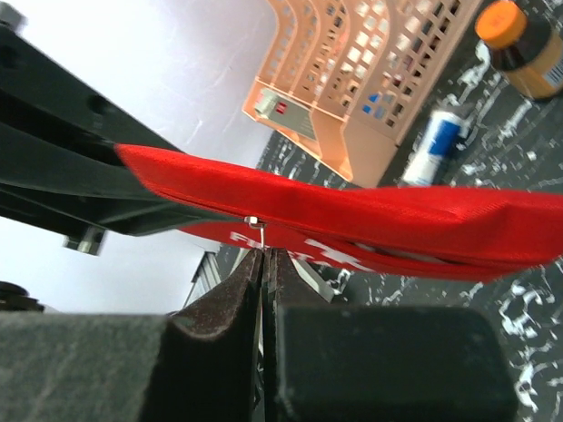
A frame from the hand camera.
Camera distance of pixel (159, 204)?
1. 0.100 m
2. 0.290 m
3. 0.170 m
3. 0.170 m
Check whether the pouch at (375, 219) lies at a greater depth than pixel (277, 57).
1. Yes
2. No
2. No
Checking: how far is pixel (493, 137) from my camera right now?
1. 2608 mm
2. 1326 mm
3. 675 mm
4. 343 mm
4. 343 mm
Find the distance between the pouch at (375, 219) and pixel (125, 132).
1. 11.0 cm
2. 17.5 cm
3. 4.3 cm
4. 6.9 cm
1. 11.0 cm
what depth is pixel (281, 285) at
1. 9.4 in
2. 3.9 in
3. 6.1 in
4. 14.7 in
2. 3.9 in
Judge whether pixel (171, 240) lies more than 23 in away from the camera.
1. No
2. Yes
2. Yes
